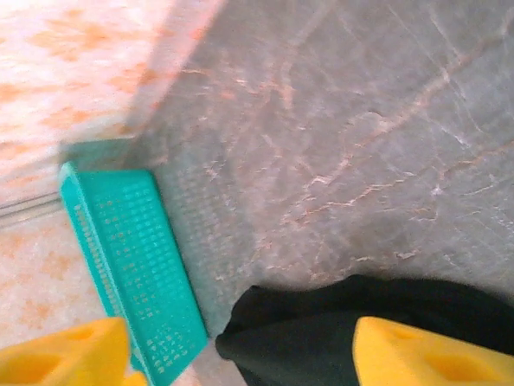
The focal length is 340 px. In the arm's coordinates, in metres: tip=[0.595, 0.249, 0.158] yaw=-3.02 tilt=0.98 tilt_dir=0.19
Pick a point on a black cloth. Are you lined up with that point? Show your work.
Black cloth: pixel (287, 339)
Going straight down, the gripper lands at: (465, 206)
Offset right in the picture ≈ -0.068 m
Offset up in the picture ≈ -0.134 m
Picture right, in the arm's axes = (cos(yaw), sin(yaw)) = (cos(-3.02), sin(-3.02)) = (-0.993, -0.121)
Picture up, in the arm's axes = (-sin(yaw), cos(yaw)) = (0.121, -0.993)
Move = offset right * picture right + offset up * picture up = -0.068 * (-0.993, -0.121) + (-0.134) * (0.121, -0.993) = (0.051, 0.141) m
Target = tip + move = (0.595, 0.249) + (0.051, 0.141) = (0.646, 0.390) m
Length of the move = sqrt(0.051^2 + 0.141^2) = 0.150 m
Lined up (within 0.02 m)? 0.150 >= 0.02, so no
